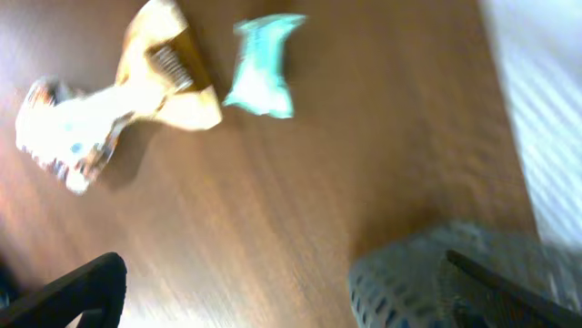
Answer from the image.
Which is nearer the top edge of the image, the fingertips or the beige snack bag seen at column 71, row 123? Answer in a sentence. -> The beige snack bag seen at column 71, row 123 is nearer the top of the image than the fingertips.
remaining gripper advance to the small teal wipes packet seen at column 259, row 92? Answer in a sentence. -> Projected onto the approach axis, the distance from the fingertips to the small teal wipes packet seen at column 259, row 92 comes to 27.6 cm.
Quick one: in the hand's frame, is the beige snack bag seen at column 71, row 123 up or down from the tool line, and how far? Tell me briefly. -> The gripper should go 2.6 cm down.
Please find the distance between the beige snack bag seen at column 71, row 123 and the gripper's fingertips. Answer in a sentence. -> The beige snack bag seen at column 71, row 123 sits 33.0 cm from the gripper's fingertips.
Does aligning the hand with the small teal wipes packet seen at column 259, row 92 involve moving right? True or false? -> False
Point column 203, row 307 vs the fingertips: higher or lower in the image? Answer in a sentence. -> In the image, point column 203, row 307 appears lower than the fingertips.
